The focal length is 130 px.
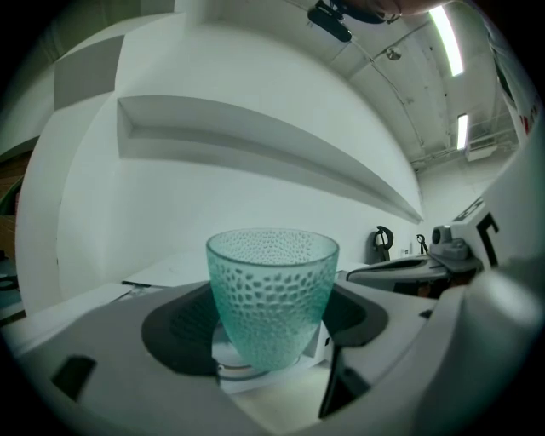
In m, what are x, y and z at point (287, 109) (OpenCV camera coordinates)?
(0.056, -0.420, 0.408)

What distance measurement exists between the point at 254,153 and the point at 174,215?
394 millimetres

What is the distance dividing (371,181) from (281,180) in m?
0.78

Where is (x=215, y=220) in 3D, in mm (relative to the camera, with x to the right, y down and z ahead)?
(-197, 11, 416)

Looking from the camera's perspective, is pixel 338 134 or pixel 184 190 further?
pixel 338 134

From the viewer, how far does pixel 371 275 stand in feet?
0.33

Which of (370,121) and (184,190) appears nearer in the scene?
(184,190)

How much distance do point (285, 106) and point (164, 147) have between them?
48.6 cm

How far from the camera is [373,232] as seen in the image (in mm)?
897

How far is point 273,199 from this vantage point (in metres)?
0.53

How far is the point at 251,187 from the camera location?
1.612 feet

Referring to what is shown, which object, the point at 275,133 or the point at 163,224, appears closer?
the point at 163,224

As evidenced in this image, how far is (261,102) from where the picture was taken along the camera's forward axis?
0.36 m

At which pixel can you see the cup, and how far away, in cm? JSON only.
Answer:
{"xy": [273, 293], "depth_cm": 4.2}

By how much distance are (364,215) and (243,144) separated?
0.94 metres

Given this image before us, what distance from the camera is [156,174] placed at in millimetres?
340

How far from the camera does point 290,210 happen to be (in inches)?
21.95

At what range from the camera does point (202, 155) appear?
420 millimetres
